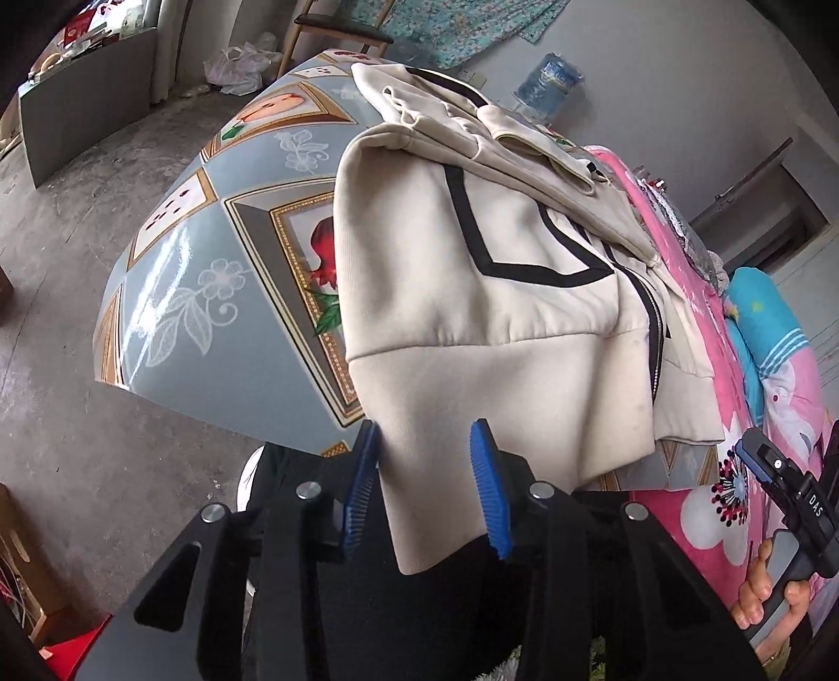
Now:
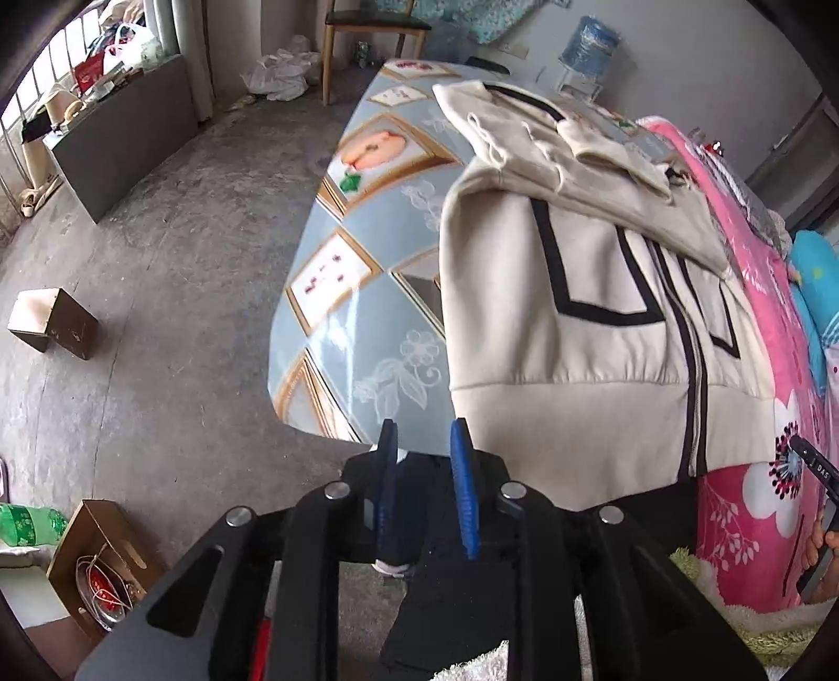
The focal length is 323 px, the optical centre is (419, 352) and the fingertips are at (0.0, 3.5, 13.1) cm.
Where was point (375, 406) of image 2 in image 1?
[149, 342]
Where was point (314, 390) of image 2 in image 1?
[111, 328]
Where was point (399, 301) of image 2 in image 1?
[220, 229]
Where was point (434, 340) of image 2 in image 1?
[243, 270]
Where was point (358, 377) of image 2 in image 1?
[145, 309]
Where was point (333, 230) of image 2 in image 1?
[195, 171]
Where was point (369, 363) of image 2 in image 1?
[163, 293]
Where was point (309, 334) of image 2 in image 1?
[129, 268]
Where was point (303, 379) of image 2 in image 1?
[108, 318]
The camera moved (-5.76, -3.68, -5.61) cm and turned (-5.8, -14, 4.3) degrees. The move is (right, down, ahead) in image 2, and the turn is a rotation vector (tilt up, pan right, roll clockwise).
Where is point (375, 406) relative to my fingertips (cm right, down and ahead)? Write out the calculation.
Same point in image 1: (149, 342)
Lens distortion: too large to triangulate
Depth ≈ 17.5 cm
Right of the camera = (x - centre x) · depth / focal length = (375 - 419) · 17.5 / 323 = -2.4 cm
Down from the camera = (y - centre y) · depth / focal length = (406 - 352) · 17.5 / 323 = 2.9 cm
From the fingertips = (right, down, depth) - fingertips = (-2.4, 2.9, 17.5) - (0.0, 3.5, 13.1) = (-2.4, -0.6, 4.4) cm
If I closed now, would that point be between the fingertips? no
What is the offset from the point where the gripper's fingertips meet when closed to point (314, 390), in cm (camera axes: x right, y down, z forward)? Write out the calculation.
Same point in image 1: (111, 328)
Lens distortion: too large to triangulate
Depth ≈ 19.0 cm
Right of the camera ≈ -6.5 cm
Down from the camera ≈ 2.3 cm
From the fingertips = (right, down, depth) - fingertips = (-6.5, 2.3, 19.0) - (0.0, 3.5, 13.1) = (-6.5, -1.2, 5.9) cm
If I closed now, would that point be between the fingertips? no
